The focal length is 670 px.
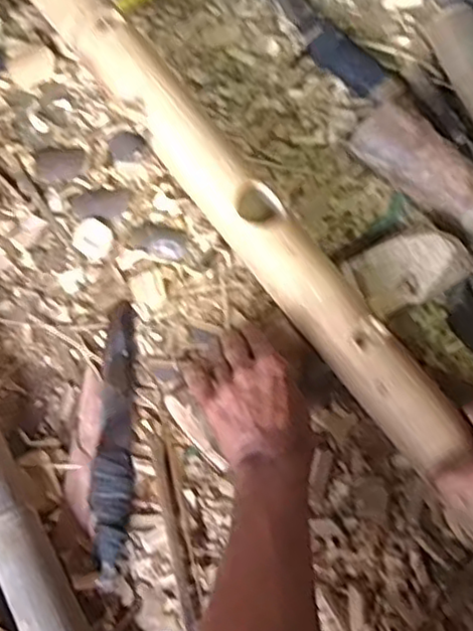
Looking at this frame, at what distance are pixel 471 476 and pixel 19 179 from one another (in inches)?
21.16

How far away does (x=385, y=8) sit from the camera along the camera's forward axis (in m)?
0.851

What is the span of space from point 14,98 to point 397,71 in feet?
1.461

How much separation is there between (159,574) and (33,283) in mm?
321

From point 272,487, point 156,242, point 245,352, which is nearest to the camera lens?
point 272,487

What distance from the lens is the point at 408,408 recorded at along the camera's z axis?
609 millimetres

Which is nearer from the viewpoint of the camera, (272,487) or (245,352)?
(272,487)

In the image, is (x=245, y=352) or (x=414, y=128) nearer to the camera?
(x=245, y=352)

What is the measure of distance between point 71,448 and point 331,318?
27.8 centimetres

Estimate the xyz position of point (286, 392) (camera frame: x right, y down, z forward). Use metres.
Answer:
(0.038, 0.064, 0.565)

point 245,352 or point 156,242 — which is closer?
point 245,352

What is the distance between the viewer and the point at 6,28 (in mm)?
775

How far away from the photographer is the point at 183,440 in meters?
0.664

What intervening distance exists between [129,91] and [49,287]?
219 millimetres

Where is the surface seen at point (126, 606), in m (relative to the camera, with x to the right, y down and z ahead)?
(-0.103, 0.269, 0.607)

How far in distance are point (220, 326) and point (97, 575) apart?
0.897 feet

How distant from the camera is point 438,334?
73.8 cm

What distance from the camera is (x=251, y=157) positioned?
2.514 ft

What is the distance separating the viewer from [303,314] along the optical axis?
24.97 inches

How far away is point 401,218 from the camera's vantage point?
30.31 inches

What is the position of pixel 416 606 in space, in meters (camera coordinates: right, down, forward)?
(0.160, 0.267, 0.644)

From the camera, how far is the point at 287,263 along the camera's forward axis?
62.6 cm

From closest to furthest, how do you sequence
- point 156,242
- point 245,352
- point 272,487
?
point 272,487, point 245,352, point 156,242
